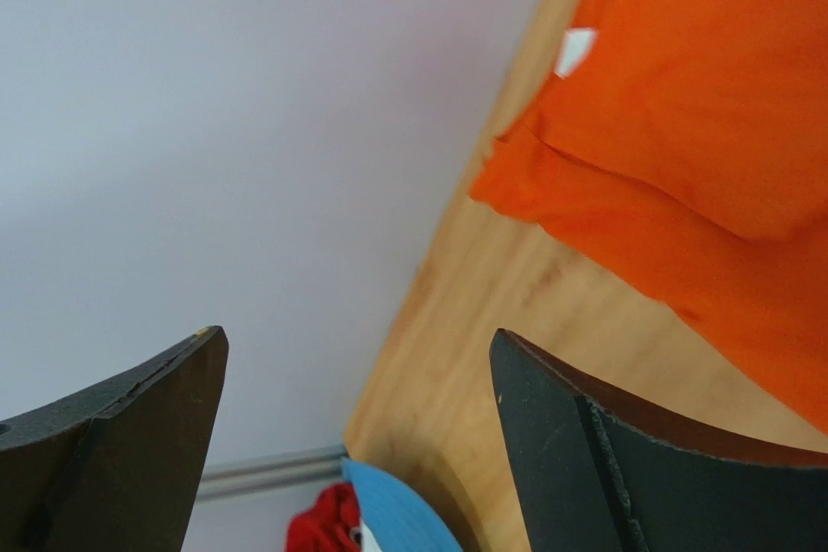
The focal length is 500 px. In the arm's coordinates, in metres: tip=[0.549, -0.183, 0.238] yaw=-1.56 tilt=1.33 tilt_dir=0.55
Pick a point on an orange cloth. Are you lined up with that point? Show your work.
Orange cloth: at (669, 158)
Going straight down, the gripper lands at: (751, 344)
Gap right in the image ≈ -0.030 m
Gap up in the image ≈ 0.102 m
Image right, in the arm's axes = (cos(yaw), sin(yaw)) = (cos(-1.56), sin(-1.56)) = (0.011, -1.000)
Image up, in the arm's axes = (-sin(yaw), cos(yaw)) = (1.000, 0.011)
Move = gap right × image right + gap up × image up = -0.030 × (0.011, -1.000) + 0.102 × (1.000, 0.011) = (0.102, 0.031) m
Target = tip + move = (0.549, -0.183) + (0.102, 0.031) = (0.651, -0.152) m
Distance to move = √(0.102² + 0.031²) = 0.107 m
Lined up (within 0.02 m)? 0.107 ≥ 0.02, so no
